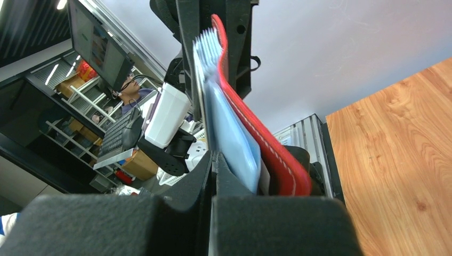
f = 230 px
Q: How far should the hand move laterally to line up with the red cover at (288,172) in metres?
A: 0.036 meters right
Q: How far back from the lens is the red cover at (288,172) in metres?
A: 0.107 meters
